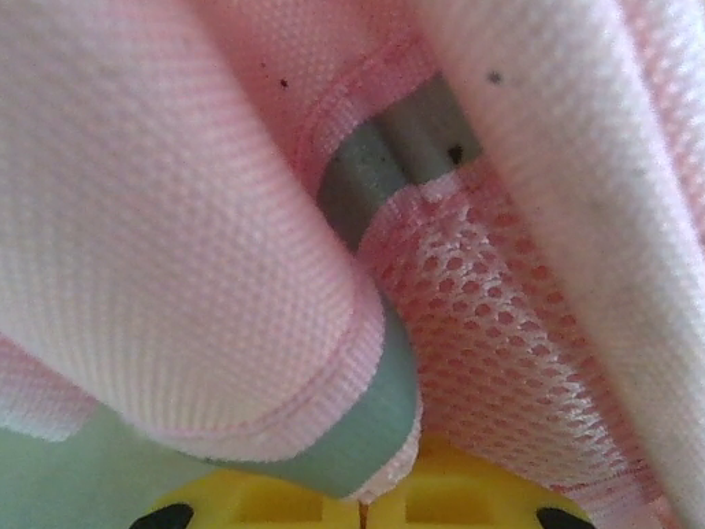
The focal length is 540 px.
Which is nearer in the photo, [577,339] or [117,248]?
[117,248]

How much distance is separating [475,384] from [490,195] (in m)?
0.026

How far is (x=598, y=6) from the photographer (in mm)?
47

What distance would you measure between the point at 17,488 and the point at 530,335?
78 mm

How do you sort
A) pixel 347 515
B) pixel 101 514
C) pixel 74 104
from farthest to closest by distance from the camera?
1. pixel 101 514
2. pixel 347 515
3. pixel 74 104

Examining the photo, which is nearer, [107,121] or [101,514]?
[107,121]

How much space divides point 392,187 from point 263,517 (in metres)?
0.044

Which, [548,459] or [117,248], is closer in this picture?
[117,248]

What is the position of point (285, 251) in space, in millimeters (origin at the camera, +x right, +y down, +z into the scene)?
(-6, -1, 51)

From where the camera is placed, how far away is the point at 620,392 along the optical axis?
66 mm

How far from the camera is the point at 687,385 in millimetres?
61

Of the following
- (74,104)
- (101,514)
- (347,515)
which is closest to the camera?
(74,104)

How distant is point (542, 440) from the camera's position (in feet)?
0.240

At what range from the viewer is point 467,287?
0.216ft

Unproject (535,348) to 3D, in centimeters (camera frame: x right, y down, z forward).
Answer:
(2.3, 1.1, 6.8)

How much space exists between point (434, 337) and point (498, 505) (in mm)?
22

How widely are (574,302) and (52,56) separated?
57mm

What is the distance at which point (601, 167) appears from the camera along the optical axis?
5.2 cm

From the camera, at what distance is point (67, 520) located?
87 millimetres

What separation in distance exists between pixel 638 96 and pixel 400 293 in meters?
0.034

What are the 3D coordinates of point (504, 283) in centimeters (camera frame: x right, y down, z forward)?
(1.9, 0.2, 6.5)

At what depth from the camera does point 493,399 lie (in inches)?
2.84

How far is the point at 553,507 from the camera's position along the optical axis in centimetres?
6.4
